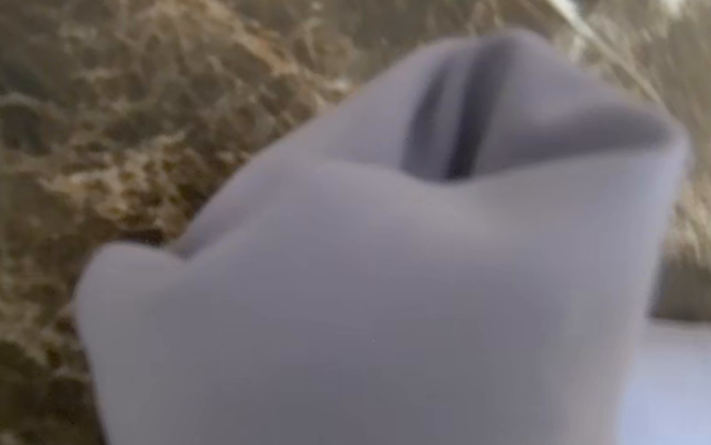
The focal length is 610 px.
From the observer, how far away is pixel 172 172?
9.3 centimetres

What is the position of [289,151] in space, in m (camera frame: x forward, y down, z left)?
(0.098, -0.010, 0.011)

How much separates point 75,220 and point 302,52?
0.044 metres

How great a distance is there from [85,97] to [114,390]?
0.039 metres

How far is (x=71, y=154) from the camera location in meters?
0.086

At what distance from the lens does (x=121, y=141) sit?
8.9 cm

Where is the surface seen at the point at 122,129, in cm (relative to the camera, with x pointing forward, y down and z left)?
(8.9, -1.2, 3.4)

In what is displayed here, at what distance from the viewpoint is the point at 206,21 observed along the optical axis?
0.311ft

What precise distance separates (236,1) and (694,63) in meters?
0.115

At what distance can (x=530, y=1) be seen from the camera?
127 mm

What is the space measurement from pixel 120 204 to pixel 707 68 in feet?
0.469

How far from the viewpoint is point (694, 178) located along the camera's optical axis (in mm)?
158

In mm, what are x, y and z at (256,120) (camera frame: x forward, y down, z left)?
(100, -15, 16)

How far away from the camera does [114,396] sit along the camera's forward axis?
0.084 meters

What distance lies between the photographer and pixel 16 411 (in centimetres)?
8.4

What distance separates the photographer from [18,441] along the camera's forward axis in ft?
0.275

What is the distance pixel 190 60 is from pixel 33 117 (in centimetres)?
2.4
